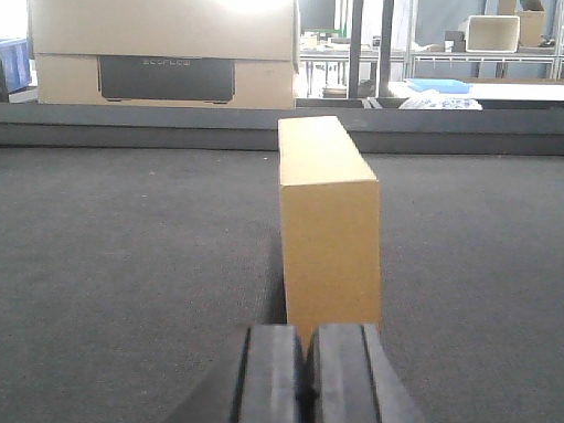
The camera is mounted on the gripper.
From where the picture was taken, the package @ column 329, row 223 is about 0.300 m away.
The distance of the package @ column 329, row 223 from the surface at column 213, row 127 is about 0.754 m.
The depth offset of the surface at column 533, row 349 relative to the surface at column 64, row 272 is -0.132 m.
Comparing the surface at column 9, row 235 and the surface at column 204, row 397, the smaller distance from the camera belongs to the surface at column 204, row 397.
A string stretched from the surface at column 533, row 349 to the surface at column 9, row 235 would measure 0.552 m.
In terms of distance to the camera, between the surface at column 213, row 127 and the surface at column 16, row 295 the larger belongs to the surface at column 213, row 127.
